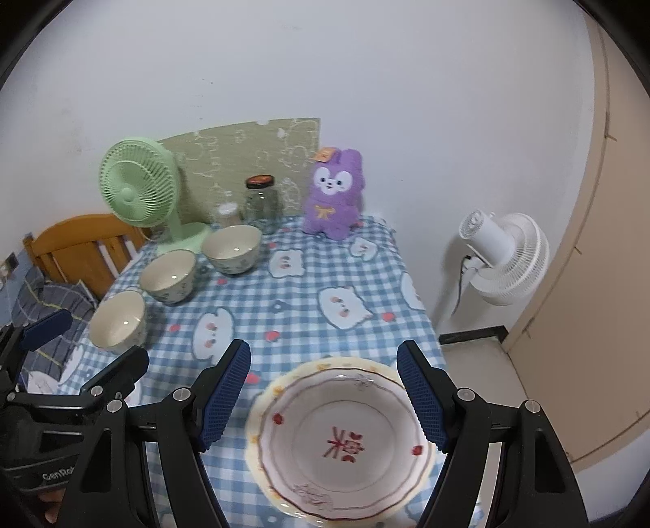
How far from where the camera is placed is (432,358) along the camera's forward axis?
341 mm

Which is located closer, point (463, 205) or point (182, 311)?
point (182, 311)

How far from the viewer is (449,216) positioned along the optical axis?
702mm

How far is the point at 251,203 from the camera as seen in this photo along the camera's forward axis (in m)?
0.556

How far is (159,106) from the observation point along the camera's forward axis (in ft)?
1.417

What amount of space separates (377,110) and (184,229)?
599 millimetres

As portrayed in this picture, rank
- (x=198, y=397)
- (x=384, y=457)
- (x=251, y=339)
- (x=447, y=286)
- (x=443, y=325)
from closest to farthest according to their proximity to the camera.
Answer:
(x=198, y=397), (x=384, y=457), (x=251, y=339), (x=447, y=286), (x=443, y=325)

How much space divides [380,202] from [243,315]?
1.583 feet

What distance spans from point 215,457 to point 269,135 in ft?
2.143

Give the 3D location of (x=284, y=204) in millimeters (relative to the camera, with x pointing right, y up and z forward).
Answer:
(-105, 206, 662)

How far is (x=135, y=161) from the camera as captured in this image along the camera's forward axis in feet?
1.101

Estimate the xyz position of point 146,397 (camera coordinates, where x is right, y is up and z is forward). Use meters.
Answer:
(-0.266, -0.178, 0.278)

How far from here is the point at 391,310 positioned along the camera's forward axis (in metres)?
0.421

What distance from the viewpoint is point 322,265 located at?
0.520 m

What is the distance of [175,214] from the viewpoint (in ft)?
1.762

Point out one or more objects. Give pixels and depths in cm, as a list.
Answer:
- cream flowered plate (345, 442): 23.3 cm
- checked table (308, 308): 42.7 cm

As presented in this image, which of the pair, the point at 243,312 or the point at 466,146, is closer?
the point at 243,312

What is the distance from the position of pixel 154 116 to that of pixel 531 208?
126.6cm
